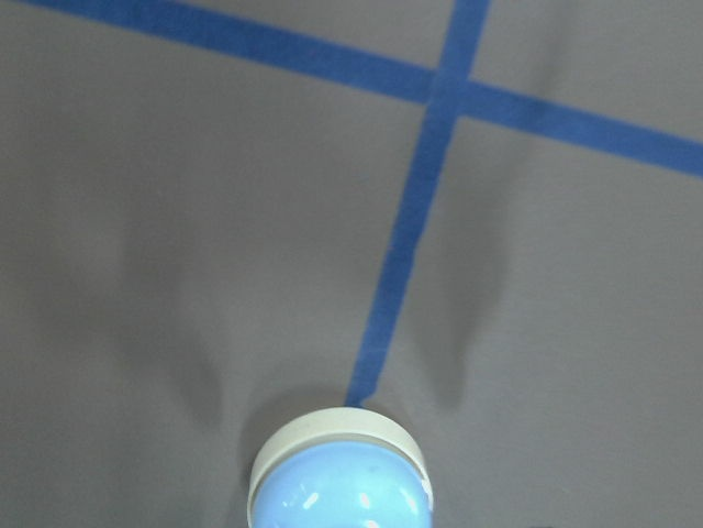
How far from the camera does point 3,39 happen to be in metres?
0.14

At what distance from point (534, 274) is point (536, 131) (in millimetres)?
46

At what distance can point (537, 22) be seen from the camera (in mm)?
144

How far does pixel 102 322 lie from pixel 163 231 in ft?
0.12

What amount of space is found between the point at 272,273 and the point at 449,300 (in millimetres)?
59

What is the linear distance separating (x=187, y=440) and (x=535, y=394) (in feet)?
0.41

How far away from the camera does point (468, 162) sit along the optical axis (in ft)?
0.51

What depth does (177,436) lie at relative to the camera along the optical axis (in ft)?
0.58

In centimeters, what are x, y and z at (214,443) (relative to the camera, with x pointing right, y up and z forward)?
(-4.8, -6.3, 18.0)

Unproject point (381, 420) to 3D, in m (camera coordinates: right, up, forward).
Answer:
(0.010, -0.053, 0.174)

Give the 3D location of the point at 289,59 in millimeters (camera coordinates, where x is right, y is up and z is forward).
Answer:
(-18, 58, 144)

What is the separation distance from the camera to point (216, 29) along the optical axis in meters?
0.14

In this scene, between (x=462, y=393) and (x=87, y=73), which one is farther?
(x=462, y=393)

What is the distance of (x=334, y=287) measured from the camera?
6.50 inches

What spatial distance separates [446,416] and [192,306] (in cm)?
9.6

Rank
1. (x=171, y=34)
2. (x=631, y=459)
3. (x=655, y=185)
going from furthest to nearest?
1. (x=631, y=459)
2. (x=655, y=185)
3. (x=171, y=34)

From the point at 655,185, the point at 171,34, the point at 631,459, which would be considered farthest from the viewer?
the point at 631,459

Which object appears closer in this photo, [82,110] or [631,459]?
[82,110]

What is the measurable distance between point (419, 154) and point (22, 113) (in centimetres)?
11.5

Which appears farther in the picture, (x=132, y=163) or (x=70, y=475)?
(x=70, y=475)

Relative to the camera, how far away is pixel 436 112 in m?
0.15

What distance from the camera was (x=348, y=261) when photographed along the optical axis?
6.41 inches

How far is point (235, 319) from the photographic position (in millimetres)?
167
